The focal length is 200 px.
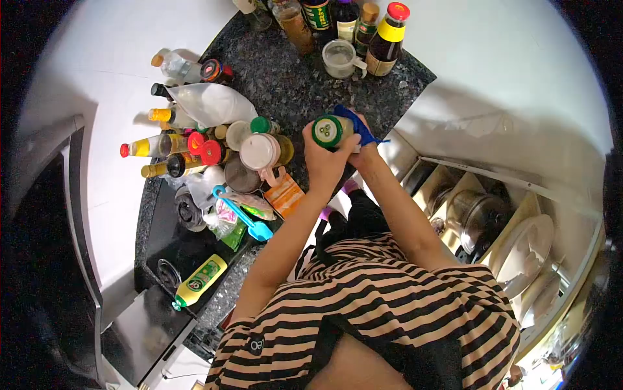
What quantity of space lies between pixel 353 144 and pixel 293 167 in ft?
0.723

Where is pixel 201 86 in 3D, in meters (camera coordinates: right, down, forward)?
(-0.275, -0.275, 0.375)

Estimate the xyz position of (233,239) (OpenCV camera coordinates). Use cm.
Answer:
(-25.9, 13.2, 60.0)

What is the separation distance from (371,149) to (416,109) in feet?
3.626

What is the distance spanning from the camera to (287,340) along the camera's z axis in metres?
0.190

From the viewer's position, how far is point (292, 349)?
176 mm

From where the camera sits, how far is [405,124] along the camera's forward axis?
1.186 m

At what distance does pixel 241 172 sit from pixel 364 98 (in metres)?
0.399

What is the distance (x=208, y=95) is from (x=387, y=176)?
0.455 m

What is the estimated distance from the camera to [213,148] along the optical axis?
446mm

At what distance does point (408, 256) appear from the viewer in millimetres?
369

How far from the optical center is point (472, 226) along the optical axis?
492 millimetres

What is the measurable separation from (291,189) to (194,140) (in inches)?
12.52

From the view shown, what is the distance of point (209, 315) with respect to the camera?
794 mm

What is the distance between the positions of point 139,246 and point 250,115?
0.960 metres

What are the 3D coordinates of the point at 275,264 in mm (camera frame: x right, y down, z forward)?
(-63, 110, 316)

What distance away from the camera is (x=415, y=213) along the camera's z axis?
368mm

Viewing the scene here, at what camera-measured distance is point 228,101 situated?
1.305 ft
